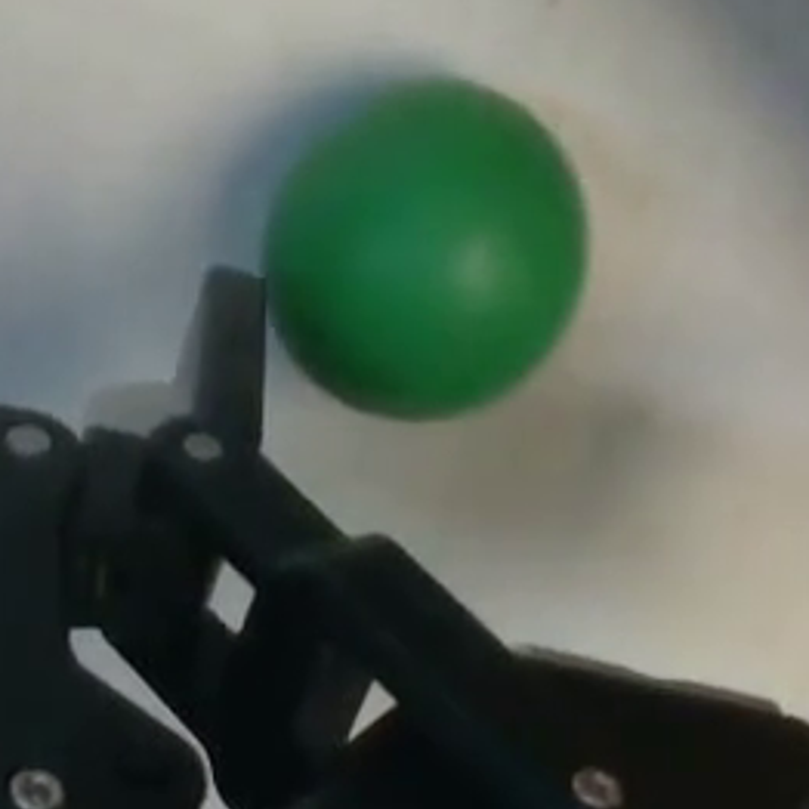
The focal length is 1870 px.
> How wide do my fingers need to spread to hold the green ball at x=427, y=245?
roughly 0.044 metres
